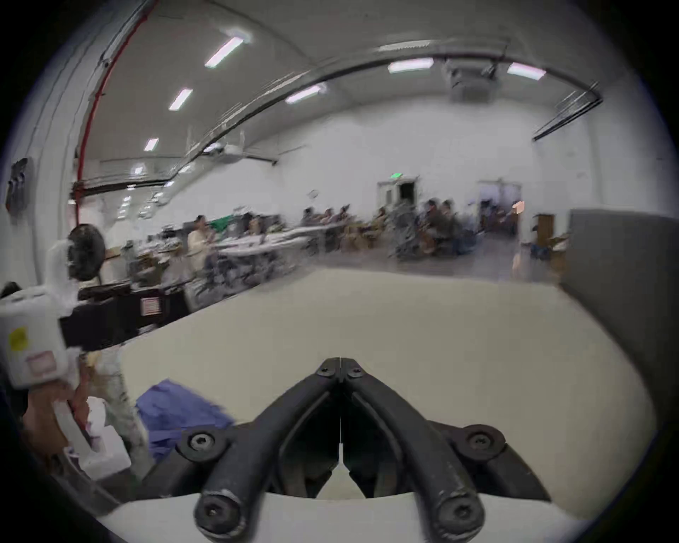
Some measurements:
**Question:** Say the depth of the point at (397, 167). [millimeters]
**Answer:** 6219

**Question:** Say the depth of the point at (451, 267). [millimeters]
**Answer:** 3330

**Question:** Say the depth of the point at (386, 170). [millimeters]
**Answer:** 6417

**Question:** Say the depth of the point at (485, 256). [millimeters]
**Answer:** 3989

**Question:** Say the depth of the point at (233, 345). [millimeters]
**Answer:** 640

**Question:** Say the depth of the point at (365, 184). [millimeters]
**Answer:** 6897

